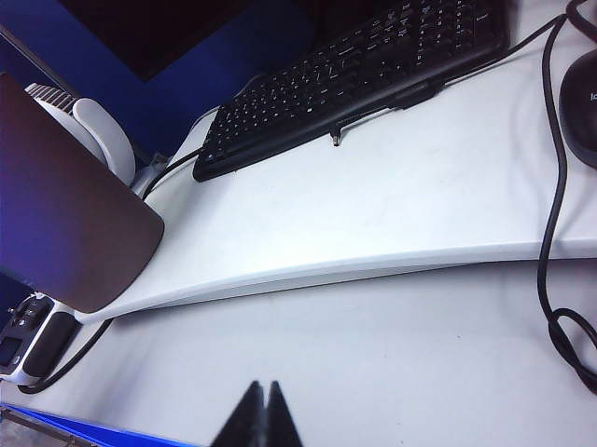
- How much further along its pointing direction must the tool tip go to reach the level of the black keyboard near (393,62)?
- 15 in.
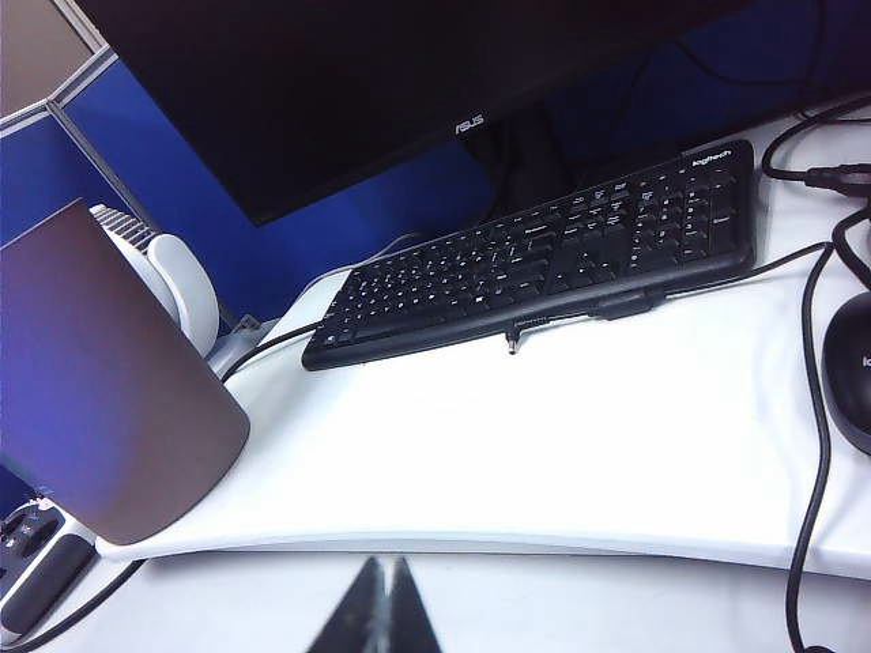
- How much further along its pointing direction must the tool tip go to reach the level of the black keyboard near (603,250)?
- 15 in.
